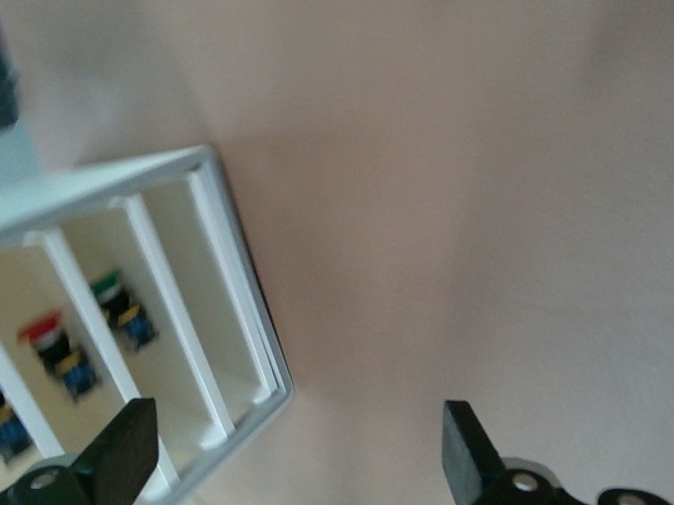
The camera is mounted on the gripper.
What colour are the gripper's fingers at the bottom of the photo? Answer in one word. Black
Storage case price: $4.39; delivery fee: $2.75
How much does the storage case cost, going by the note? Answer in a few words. It costs $4.39.
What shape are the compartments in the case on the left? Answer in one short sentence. They are long and rectangular.
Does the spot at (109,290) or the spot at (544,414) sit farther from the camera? The spot at (109,290) lies farther out.
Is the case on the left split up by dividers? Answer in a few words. Yes, it has dividers.
